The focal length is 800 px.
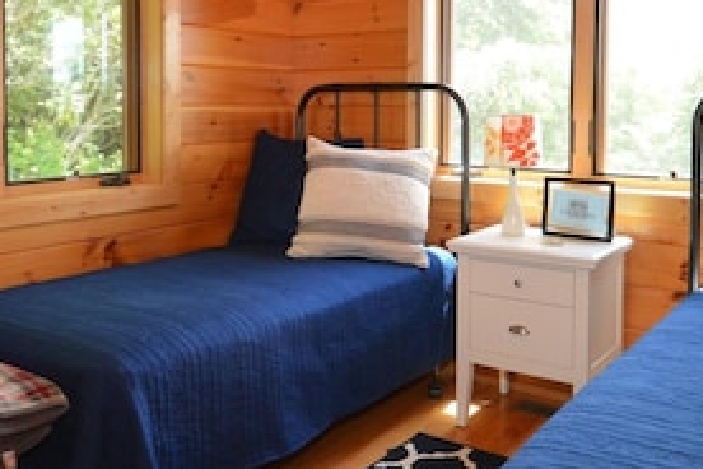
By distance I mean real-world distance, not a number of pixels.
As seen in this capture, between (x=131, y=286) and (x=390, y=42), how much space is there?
158 centimetres

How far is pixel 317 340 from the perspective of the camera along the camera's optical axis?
2426 mm

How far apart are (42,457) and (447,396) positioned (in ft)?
5.18

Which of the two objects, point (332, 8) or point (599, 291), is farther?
point (332, 8)

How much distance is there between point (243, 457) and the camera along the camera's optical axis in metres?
2.21

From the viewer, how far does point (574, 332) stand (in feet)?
8.50

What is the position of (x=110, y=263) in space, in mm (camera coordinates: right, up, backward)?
(-888, -98, -2969)

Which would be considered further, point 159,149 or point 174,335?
point 159,149

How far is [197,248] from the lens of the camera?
10.9 ft

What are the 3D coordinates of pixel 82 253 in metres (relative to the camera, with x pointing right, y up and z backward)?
(-0.96, -0.06, -2.88)

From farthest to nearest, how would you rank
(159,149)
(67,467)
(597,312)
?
(159,149) → (597,312) → (67,467)

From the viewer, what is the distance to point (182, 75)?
317 cm

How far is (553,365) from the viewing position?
264 cm

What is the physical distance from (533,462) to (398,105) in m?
2.31

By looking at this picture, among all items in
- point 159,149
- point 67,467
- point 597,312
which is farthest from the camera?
point 159,149

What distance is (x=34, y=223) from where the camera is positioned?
8.83 feet

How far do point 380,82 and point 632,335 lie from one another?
4.69 feet

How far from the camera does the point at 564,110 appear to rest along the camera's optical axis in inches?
122

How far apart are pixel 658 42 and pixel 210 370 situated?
1960 mm

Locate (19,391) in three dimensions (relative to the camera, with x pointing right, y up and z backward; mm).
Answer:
(-757, -348, -1869)

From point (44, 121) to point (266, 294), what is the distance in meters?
1.08

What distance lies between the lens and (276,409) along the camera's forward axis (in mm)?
2299

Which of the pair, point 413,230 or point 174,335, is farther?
point 413,230
